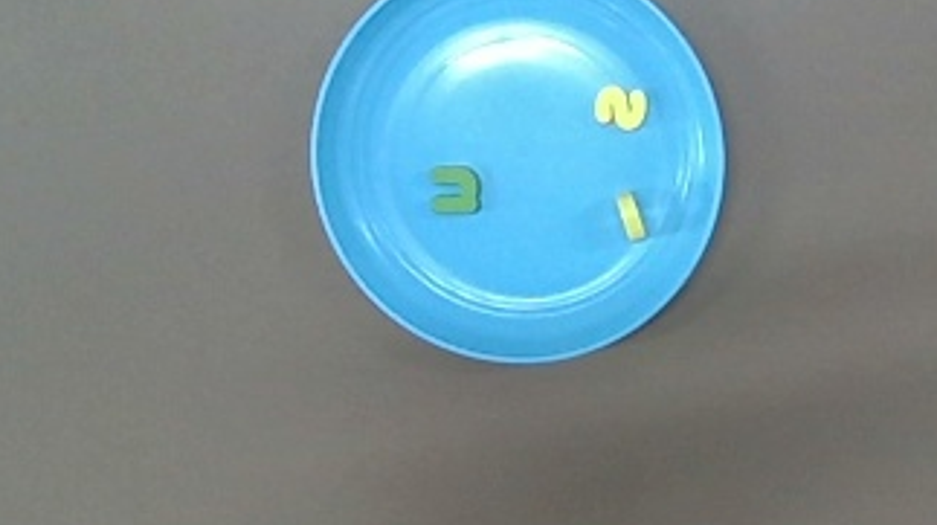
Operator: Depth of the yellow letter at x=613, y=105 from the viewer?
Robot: approximately 0.545 m
